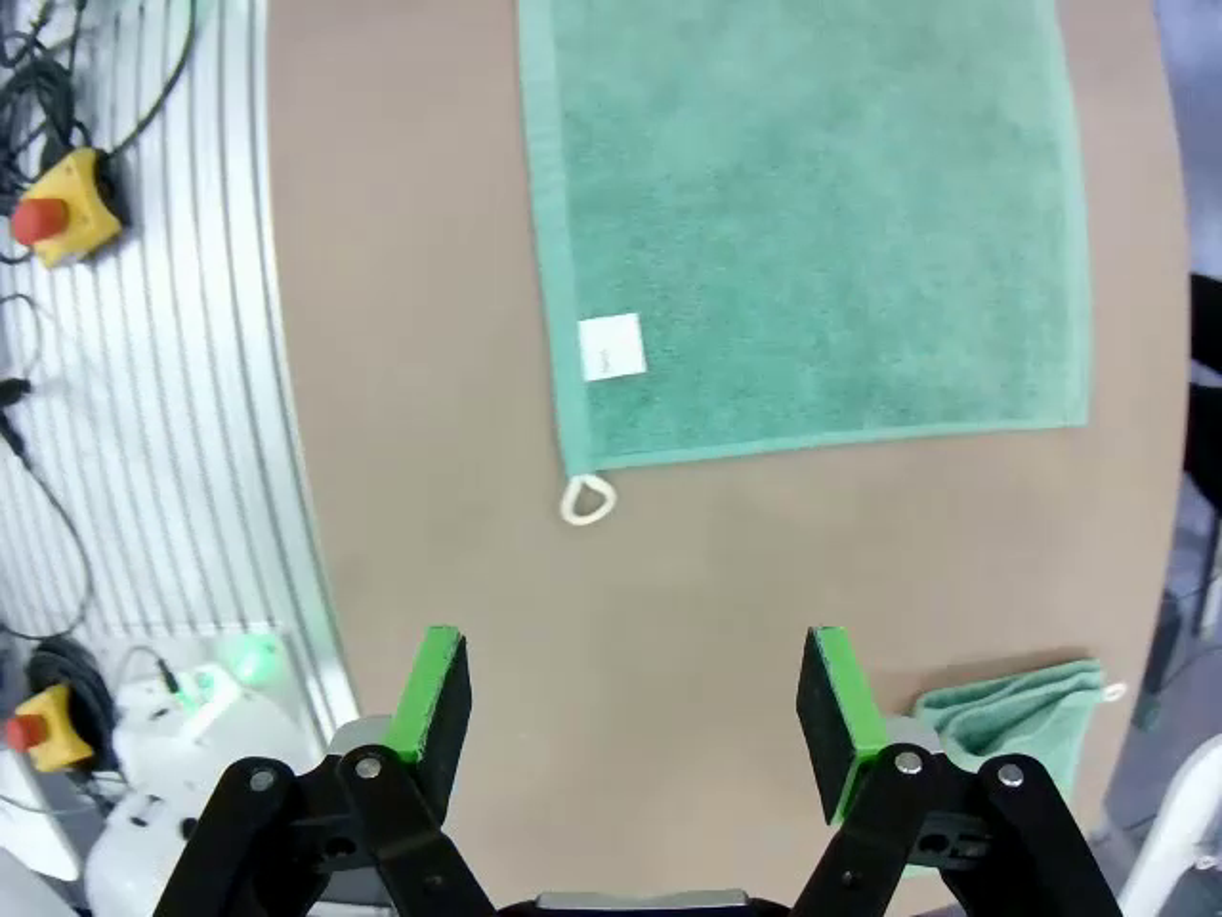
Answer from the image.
Query: From this photo, how wide is the small white loop tag located at (587,482)? Report lengths in mm. A rough figure will do.
Result: 28 mm.
Query: Between the light-green terry cloth towel located at (808,209) and the small white loop tag located at (587,482), how far is it? Report lengths in mm. A rough figure will do.
Result: 193 mm.
Query: For this image, determine the depth of the light-green terry cloth towel located at (808,209). Report lengths in mm. A rough figure will do.
Result: 344 mm.
